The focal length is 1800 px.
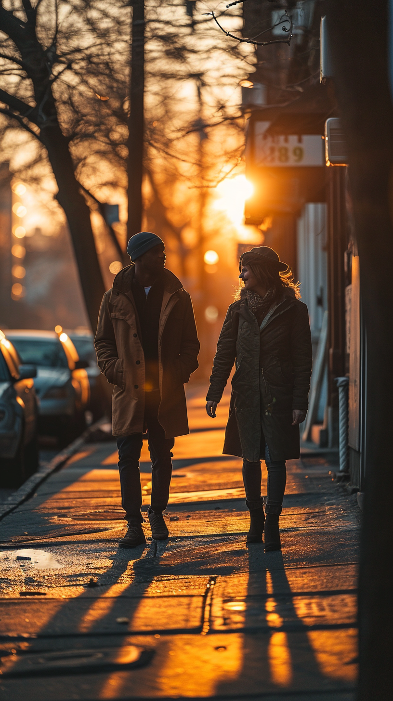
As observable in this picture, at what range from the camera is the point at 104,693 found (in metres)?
6.39

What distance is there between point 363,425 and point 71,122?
7775mm

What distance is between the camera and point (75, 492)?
16.7m

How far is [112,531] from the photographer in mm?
12719

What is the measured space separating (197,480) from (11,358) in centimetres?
277

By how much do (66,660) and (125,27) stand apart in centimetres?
982

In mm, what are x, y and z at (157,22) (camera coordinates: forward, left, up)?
(15445, 333, 2823)

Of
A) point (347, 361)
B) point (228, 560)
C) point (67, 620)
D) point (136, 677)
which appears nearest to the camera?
point (136, 677)

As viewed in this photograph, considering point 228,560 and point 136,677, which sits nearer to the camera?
point 136,677

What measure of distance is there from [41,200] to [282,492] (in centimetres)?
2102

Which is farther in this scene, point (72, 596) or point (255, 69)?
point (255, 69)

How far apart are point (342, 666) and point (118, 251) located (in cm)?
2595

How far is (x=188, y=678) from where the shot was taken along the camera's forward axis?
21.6ft

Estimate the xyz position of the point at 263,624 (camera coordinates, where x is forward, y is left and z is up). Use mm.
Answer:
(7793, -292, -1188)

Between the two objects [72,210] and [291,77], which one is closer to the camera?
[291,77]

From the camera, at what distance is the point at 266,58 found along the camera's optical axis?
16656 millimetres

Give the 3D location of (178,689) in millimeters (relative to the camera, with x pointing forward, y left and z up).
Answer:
(6402, 64, -1208)

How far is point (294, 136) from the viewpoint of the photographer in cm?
2237

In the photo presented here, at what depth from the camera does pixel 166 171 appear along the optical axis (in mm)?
25953

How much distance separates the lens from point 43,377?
2727cm

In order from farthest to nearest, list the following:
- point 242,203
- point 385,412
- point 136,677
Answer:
1. point 242,203
2. point 136,677
3. point 385,412

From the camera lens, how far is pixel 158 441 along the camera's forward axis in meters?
11.6

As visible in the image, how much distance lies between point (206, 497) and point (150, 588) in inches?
243
